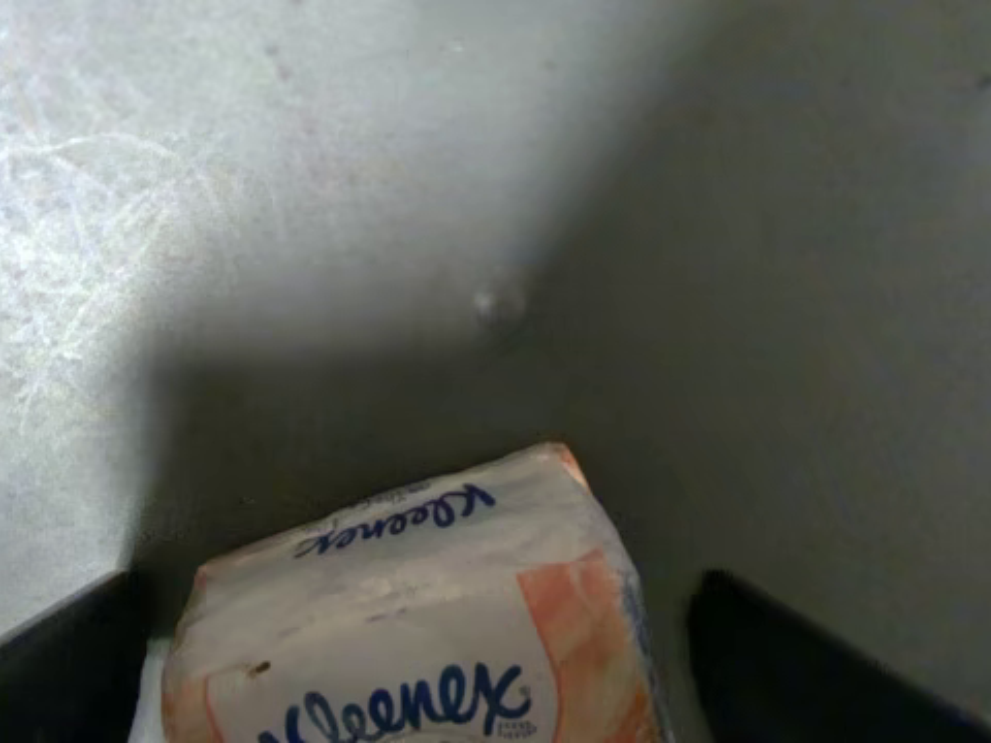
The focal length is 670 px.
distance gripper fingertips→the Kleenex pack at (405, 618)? 0.027 m
